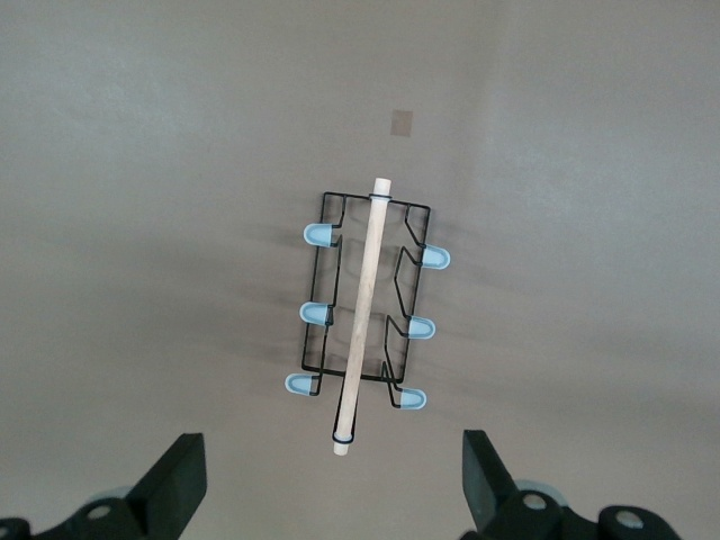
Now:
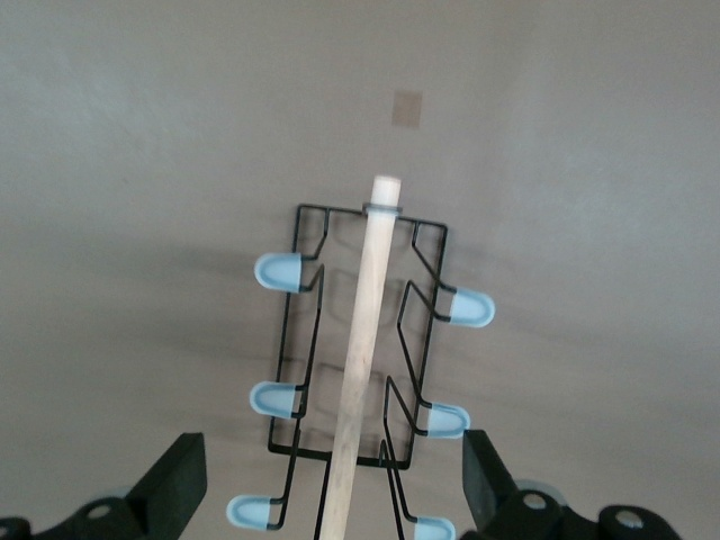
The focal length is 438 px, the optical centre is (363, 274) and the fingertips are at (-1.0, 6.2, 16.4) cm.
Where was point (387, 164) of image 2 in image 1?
[387, 163]
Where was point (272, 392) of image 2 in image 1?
[313, 308]
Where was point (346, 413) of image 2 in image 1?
[356, 335]
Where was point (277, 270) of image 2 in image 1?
[317, 234]
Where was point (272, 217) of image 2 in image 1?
[305, 201]
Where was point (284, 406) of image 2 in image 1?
[320, 317]
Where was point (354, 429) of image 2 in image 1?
[362, 343]
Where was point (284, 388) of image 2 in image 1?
[320, 306]
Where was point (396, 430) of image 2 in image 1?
[394, 356]
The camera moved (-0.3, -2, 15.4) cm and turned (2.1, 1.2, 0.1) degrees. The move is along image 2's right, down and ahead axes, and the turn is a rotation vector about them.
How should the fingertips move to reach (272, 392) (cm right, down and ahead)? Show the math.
In image 1: (313, 308)
Lens distortion: small
Corrected for the turn = (313, 308) rotated by (-2.1, -1.2, -0.1) degrees = (304, 324)
Disparity in y = 324 - 392 = -68 px
Pixels from centre = 324 - 274 = 50 px
Depth = (focal length * move down - pixels from centre * move ahead) / disparity = (438 * (-2) - 50 * 15.4) / (-68) = (-876 - 770) / (-68) = -1646 / (-68) = 24.2 cm
Right of the camera = (x - centre x) * depth / focal length = (272 - 363) * 24.2 / 438 = -5.0 cm
Down from the camera = (y - centre y) * depth / focal length = (392 - 274) * 24.2 / 438 = 6.5 cm
Offset = (right, down, depth) - fingertips = (-5.0, 6.5, 24.2) - (-1.0, 6.2, 16.4) = (-4.0, 0.3, 7.8) cm
Between the fingers? no
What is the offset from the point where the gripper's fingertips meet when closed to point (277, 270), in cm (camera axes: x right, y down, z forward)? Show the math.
In image 1: (317, 234)
Lens distortion: small
Corrected for the turn = (317, 234) rotated by (-2.1, -1.2, -0.1) degrees = (308, 250)
Disparity in x = 308 - 277 = 31 px
Pixels from centre = 308 - 363 = -55 px
Depth = (focal length * move right - pixels from centre * move ahead) / disparity = (438 * (-0.3) - (-55) * 15.4) / 31 = (-131.4 - (-847)) / 31 = 715.6 / 31 = 23.1 cm
Right of the camera = (x - centre x) * depth / focal length = (277 - 363) * 23.1 / 438 = -4.5 cm
Down from the camera = (y - centre y) * depth / focal length = (270 - 274) * 23.1 / 438 = -0.2 cm
Offset = (right, down, depth) - fingertips = (-4.5, -0.2, 23.1) - (-1.0, 6.2, 16.4) = (-3.5, -6.4, 6.7) cm
Between the fingers? no
